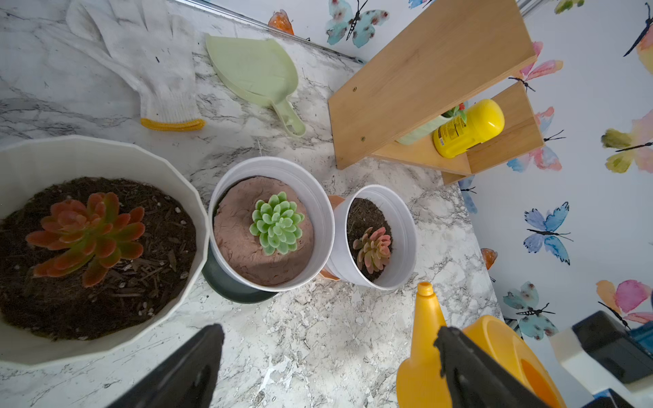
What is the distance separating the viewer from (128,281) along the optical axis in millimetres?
187

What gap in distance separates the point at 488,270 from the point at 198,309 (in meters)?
0.80

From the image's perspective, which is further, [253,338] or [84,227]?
[253,338]

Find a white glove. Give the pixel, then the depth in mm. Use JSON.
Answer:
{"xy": [141, 53], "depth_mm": 302}

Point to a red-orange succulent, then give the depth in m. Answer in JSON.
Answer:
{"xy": [88, 236], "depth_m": 0.165}

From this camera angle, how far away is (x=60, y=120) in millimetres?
251

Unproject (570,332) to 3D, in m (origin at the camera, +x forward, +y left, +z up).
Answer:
(0.177, -0.187, -0.090)

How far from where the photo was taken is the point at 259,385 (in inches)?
11.25

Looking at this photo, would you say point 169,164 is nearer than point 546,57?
Yes

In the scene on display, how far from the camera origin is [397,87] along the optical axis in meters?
0.36

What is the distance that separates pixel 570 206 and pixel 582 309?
0.779 ft

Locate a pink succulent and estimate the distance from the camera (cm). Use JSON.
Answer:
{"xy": [372, 249], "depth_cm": 31.0}

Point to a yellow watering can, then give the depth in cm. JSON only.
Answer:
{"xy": [422, 339], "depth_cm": 23.1}

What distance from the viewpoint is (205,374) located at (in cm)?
8.7

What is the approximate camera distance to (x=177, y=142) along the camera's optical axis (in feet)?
1.01

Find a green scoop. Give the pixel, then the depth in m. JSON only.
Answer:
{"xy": [258, 74], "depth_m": 0.401}

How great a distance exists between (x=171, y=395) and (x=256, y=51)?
18.74 inches

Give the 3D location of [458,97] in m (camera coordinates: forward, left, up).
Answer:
(0.295, -0.166, 0.134)

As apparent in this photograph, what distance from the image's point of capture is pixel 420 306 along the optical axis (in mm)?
232

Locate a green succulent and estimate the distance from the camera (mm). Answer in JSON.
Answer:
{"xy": [277, 222], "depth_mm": 232}

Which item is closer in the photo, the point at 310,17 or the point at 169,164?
the point at 169,164

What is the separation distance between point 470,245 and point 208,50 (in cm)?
73.1

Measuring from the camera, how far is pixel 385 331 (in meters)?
0.41
